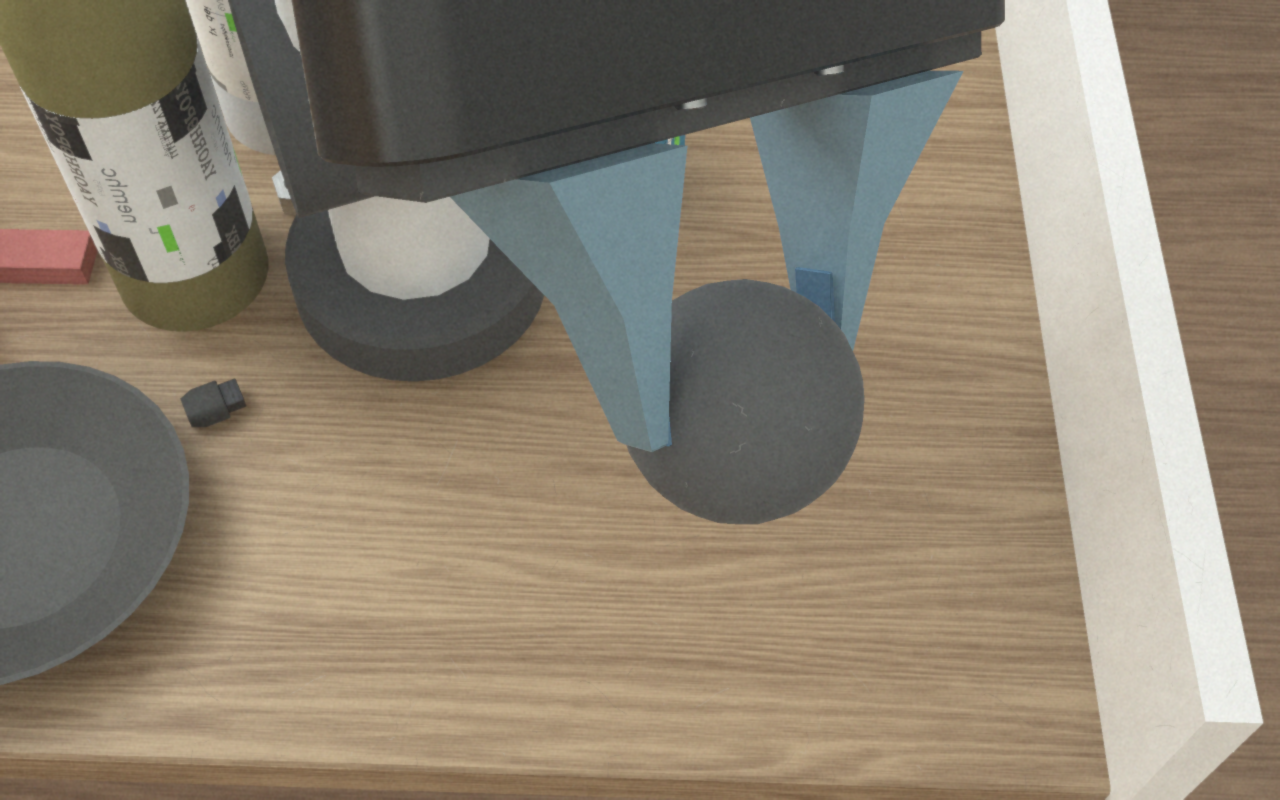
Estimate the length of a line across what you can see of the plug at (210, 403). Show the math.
Actual span ≈ 2.7 cm
Opposite edges: (186, 413), (240, 391)
Apparent span = √((240 - 186)² + (413 - 391)²) = 58 px
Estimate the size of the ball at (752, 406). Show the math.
Actual span ≈ 4.2 cm
Opposite edges: (716, 522), (790, 290)
Apparent span = √((790 - 716)² + (522 - 290)²) = 244 px
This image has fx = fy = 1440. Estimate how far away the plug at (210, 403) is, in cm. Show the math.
Distance = focal length · actual span / apparent span = 1440 · 2.7 / 58 = 67.0 cm
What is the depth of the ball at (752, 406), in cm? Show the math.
Distance = focal length · actual span / apparent span = 1440 · 4.2 / 244 = 24.8 cm
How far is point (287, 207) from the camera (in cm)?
75.7
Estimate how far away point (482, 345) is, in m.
0.694
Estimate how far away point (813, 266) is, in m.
0.268
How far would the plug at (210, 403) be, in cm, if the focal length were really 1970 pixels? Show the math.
Distance = focal length · actual span / apparent span = 1970 · 2.7 / 58 = 91.7 cm
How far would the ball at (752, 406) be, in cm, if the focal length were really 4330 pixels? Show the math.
Distance = focal length · actual span / apparent span = 4330 · 4.2 / 244 = 74.5 cm
